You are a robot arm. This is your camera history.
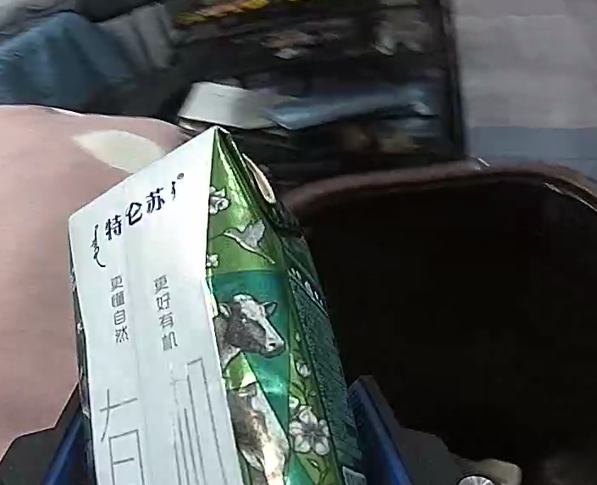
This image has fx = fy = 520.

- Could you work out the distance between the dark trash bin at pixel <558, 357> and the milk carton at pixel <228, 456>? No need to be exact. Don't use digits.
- Two hundred eighty-five millimetres
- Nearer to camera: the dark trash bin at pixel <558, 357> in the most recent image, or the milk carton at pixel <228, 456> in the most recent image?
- The milk carton
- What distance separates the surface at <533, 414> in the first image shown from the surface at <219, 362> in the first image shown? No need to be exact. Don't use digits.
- Three hundred fifty-one millimetres
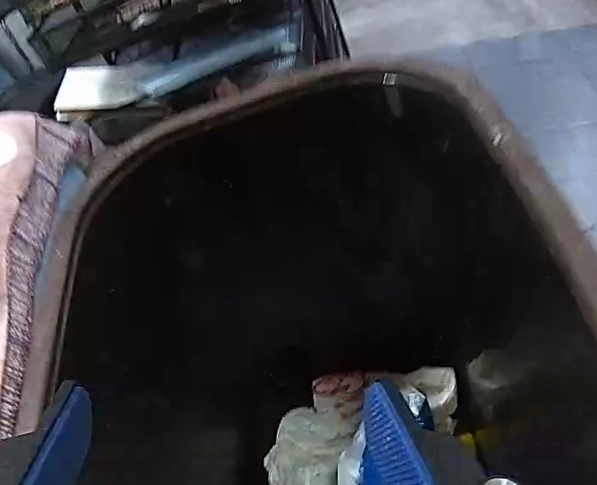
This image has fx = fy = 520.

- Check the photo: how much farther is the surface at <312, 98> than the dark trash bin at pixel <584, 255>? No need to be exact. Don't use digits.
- One hundred seventeen millimetres
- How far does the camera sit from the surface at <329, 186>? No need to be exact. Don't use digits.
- Three hundred four millimetres
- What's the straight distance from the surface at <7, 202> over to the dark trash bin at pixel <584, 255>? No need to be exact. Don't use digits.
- Three hundred fifteen millimetres
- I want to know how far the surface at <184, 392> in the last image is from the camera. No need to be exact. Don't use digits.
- Two hundred ninety-five millimetres
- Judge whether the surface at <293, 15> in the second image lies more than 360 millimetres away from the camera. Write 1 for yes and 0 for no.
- 1
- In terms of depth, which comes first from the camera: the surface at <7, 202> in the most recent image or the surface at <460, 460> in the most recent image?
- The surface at <460, 460> in the most recent image
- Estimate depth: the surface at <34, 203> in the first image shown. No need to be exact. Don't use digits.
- Two hundred seventy-two millimetres
